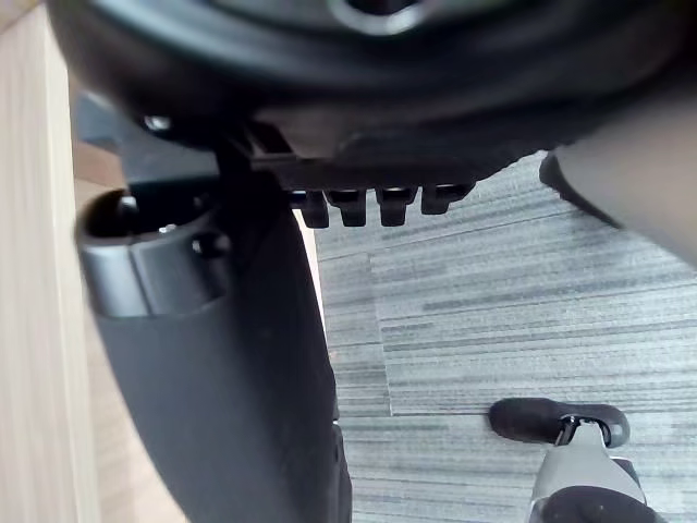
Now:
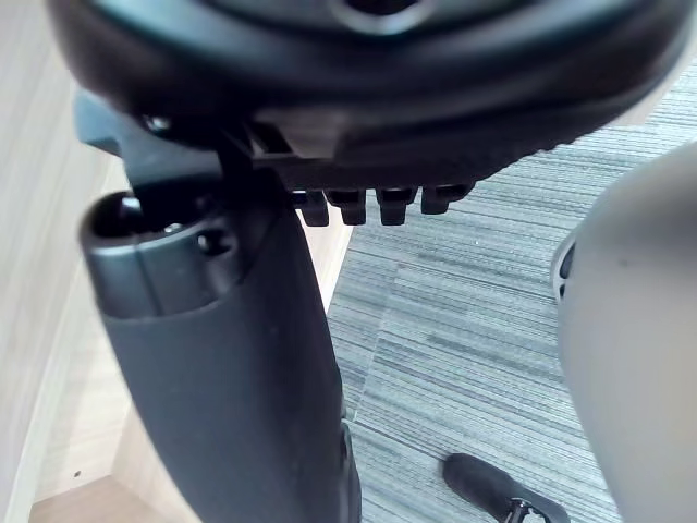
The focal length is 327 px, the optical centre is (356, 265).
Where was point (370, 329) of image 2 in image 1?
[370, 324]
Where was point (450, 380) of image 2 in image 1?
[460, 337]
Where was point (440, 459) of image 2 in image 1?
[484, 413]
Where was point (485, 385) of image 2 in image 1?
[492, 327]
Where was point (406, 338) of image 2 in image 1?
[405, 317]
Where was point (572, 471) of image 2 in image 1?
[603, 369]
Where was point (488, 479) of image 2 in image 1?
[533, 412]
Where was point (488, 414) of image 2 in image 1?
[506, 352]
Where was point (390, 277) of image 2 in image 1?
[366, 269]
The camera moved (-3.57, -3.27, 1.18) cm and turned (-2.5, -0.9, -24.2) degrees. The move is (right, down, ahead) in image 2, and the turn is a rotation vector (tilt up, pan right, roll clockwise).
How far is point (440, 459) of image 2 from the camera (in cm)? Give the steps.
In image 1: (484, 413)
Lens distortion: small
Without the rotation = (484, 413) rotated by (2.5, 0.9, 24.2) degrees = (419, 437)
Parallax in y = 437 − 459 = -22 px
Pixels from centre = 437 − 265 = 172 px
Depth = (focal length × move down − pixels from centre × move ahead) / parallax = (327 × (-3.27) − 172 × 1.18) / (-22) = (-1069.29 − 202.96) / (-22) = -1272.25 / (-22) = 57.8 cm
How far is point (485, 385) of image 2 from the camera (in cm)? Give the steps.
In image 1: (492, 327)
Lens distortion: small
Without the rotation = (492, 327) rotated by (2.5, 0.9, 24.2) degrees = (462, 364)
Parallax in x = 462 − 485 = -23 px
Pixels from centre = 462 − 356 = 106 px
Depth = (focal length × move right − pixels from centre × move ahead) / parallax = (327 × (-3.57) − 106 × 1.18) / (-23) = (-1167.39 − 125.08) / (-23) = -1292.47 / (-23) = 56.2 cm
